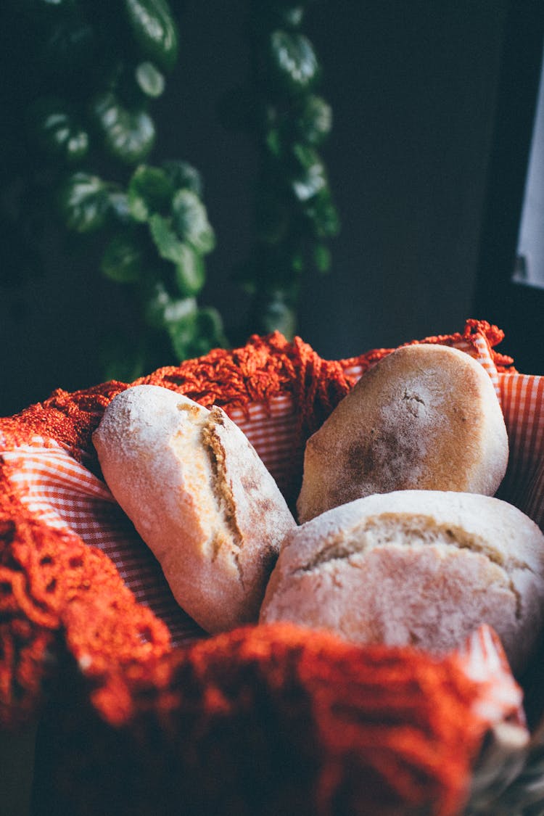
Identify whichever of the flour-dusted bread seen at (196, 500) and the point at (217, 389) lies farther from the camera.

point at (217, 389)

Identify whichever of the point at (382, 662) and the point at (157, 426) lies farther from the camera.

point at (157, 426)

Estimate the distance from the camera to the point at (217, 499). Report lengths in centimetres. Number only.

38.4

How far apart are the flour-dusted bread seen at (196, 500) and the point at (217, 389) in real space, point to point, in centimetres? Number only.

9.6

